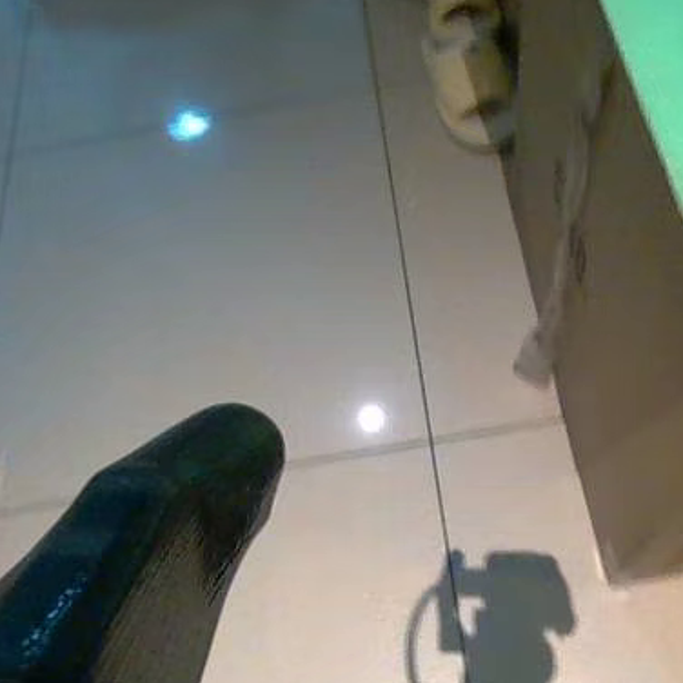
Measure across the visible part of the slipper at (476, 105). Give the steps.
Real size ≈ 14.3 cm
Endpoints: (461, 42), (487, 150)
Apparent size = sqrt((487 - 461)^2 + (150 - 42)^2) = 111 px
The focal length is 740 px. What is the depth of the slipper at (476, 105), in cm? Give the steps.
Depth = focal length * real size / apparent size = 740 * 14.3 / 111 = 95.3 cm
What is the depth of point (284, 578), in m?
0.776
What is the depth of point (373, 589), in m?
0.766
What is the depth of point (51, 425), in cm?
86.2
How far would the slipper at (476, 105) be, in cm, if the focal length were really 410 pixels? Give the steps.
Depth = focal length * real size / apparent size = 410 * 14.3 / 111 = 52.8 cm
